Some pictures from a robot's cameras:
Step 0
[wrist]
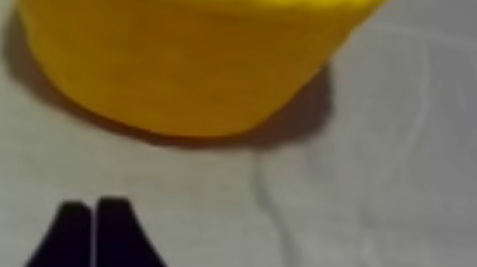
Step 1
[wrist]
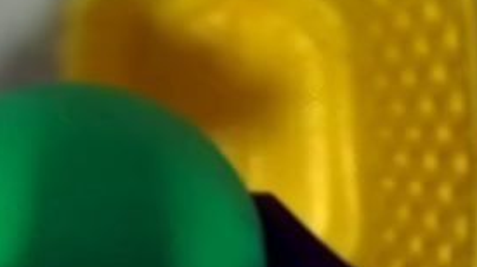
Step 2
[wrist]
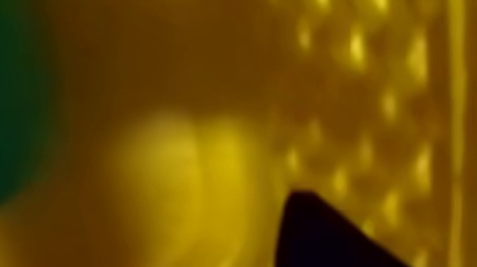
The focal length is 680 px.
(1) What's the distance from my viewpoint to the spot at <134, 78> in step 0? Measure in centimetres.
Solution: The distance from the camera to the spot at <134, 78> in step 0 is 30.2 centimeters.
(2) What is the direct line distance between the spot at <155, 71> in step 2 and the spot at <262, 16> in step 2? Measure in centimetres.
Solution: Taking depth into account, the spot at <155, 71> in step 2 and the spot at <262, 16> in step 2 are 4.0 centimeters apart.
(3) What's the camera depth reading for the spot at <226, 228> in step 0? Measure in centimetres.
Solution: The spot at <226, 228> in step 0 is at a depth of 32.2 centimeters.
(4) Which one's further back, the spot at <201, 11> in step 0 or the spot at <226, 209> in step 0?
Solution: When the spot at <201, 11> in step 0 and the spot at <226, 209> in step 0 are compared by camera distance, the farther is the spot at <226, 209> in step 0.
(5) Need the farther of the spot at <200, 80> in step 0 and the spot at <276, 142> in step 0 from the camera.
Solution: In terms of distance to the camera, between the spot at <200, 80> in step 0 and the spot at <276, 142> in step 0 the larger belongs to the spot at <276, 142> in step 0.
